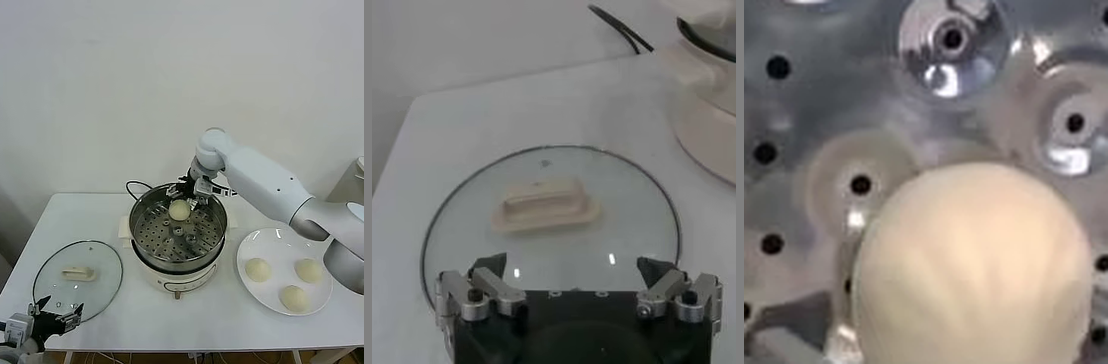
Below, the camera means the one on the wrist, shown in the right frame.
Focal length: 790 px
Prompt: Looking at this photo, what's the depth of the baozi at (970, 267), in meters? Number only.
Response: 0.235

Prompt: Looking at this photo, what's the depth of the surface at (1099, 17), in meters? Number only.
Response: 0.243

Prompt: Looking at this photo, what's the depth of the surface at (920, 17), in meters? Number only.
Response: 0.228

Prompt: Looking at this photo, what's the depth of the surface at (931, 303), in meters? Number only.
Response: 0.234

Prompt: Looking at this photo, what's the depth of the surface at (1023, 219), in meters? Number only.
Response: 0.241

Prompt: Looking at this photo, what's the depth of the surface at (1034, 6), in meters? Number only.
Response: 0.236

